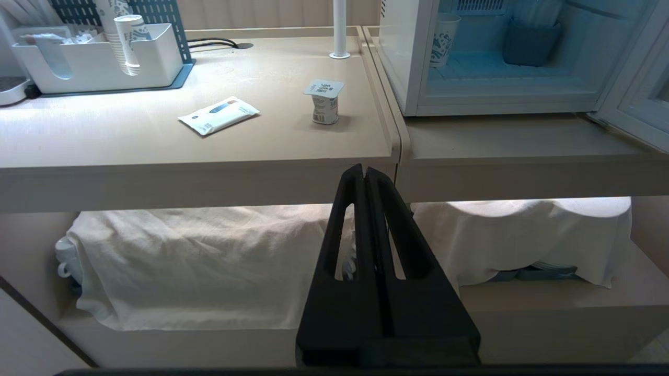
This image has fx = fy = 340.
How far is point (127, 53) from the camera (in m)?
0.71
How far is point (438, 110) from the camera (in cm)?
61.3
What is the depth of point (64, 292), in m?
0.88
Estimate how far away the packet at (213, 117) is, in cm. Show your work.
True span ≈ 11.9 cm
Edges: (190, 127), (248, 104)
Span in pixels = √((248 − 190)² + (127 − 104)²) = 62 px
Distance = focal length × true span ÷ span in pixels = 340 × 11.9 ÷ 62 = 65.3 cm
